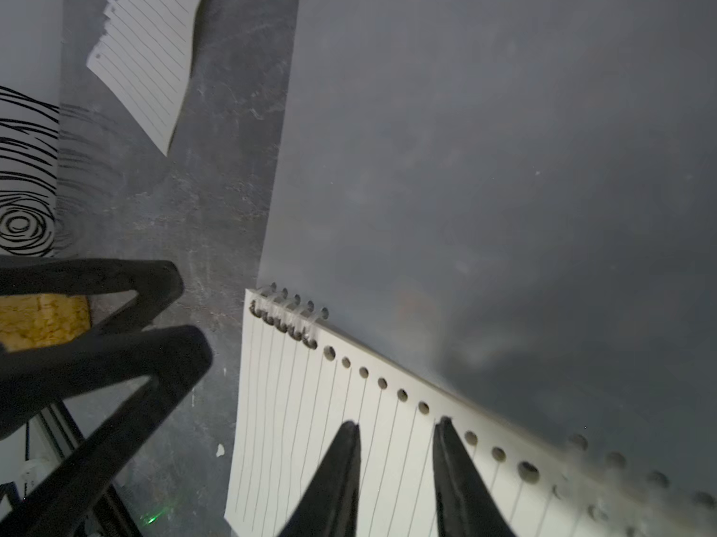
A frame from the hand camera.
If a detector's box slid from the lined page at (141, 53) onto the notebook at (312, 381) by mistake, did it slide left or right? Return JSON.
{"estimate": "right"}
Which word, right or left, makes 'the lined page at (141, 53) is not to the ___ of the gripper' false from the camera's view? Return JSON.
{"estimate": "left"}
